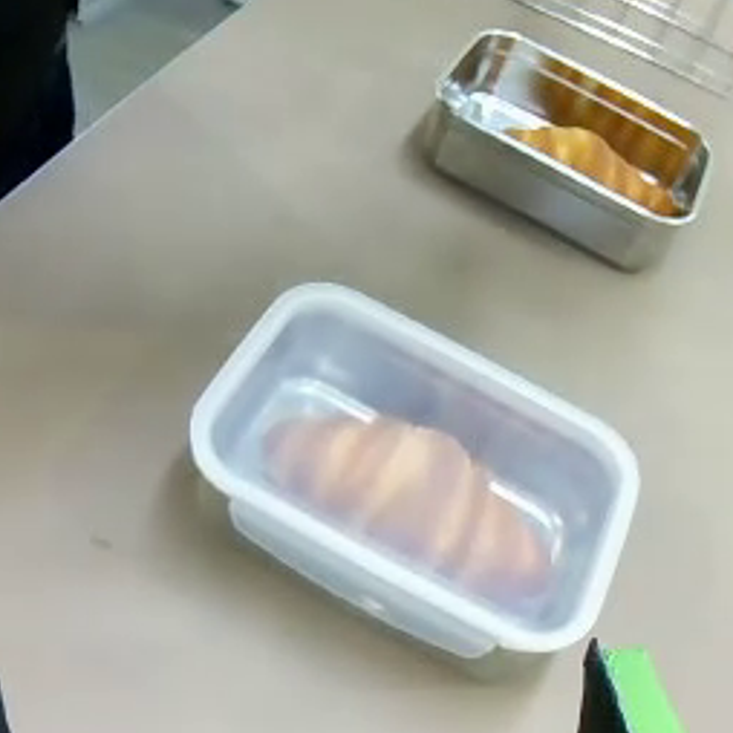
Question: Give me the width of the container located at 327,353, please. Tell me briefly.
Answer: Side to side, the width of the container located at 327,353 is about 13.2 centimeters.

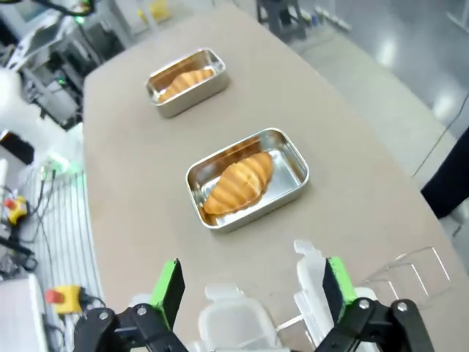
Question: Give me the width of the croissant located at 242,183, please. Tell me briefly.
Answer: Side to side, the width of the croissant located at 242,183 is about 7.1 centimeters.

